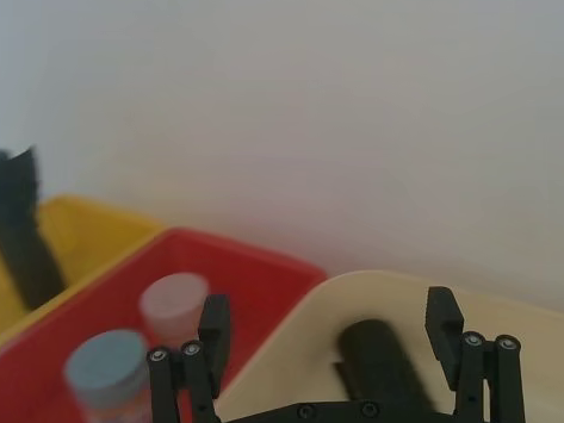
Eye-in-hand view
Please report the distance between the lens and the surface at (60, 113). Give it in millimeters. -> 578mm.
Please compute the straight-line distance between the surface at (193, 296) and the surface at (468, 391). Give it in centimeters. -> 25.6cm.
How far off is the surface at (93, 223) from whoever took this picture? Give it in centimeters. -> 52.3cm.
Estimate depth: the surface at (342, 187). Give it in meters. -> 0.404m.
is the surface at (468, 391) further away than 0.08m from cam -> Yes.
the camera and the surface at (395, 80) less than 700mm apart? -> Yes.
